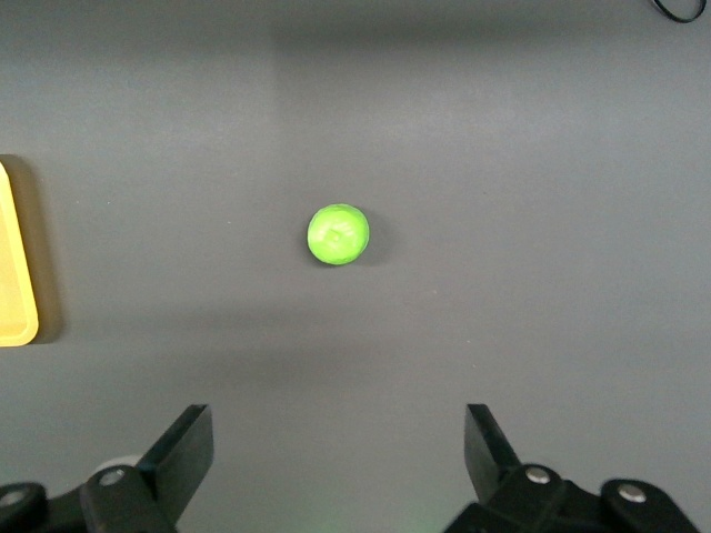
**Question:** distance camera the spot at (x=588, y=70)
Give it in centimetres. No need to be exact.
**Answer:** 53

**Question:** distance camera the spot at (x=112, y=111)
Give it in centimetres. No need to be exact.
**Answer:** 55

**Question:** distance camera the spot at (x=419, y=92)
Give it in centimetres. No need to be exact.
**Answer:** 54

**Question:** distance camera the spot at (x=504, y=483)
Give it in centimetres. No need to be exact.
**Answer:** 11

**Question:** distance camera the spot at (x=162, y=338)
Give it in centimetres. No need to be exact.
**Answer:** 61

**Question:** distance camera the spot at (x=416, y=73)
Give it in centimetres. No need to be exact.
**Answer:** 53

